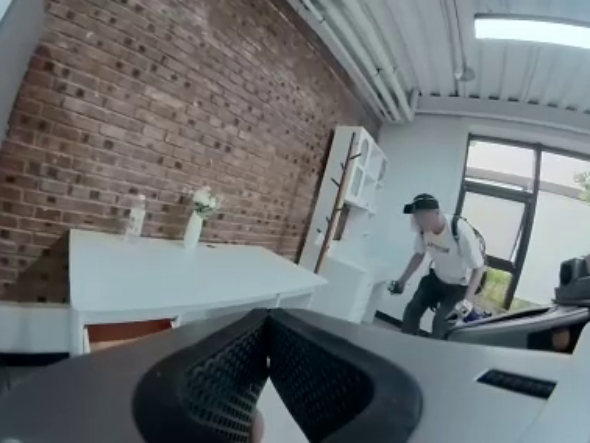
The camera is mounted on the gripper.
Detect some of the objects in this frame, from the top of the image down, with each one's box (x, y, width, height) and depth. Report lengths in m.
1. white shelf cabinet: [300, 126, 89, 195], 1.675 m
2. clear bottle: [125, 193, 22, 49], 0.964 m
3. white flower vase: [183, 212, 20, 39], 1.147 m

